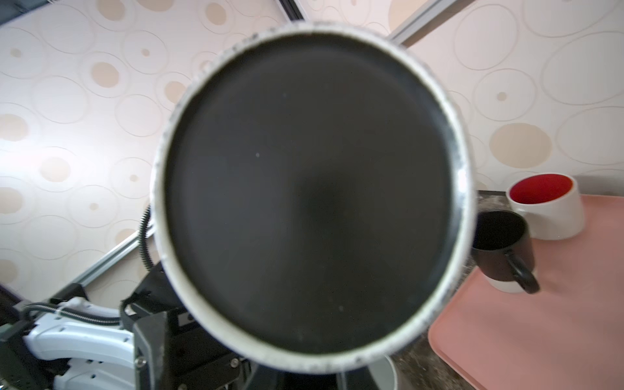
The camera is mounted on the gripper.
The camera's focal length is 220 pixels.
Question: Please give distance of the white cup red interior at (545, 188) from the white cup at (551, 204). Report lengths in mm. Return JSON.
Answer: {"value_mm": 72}

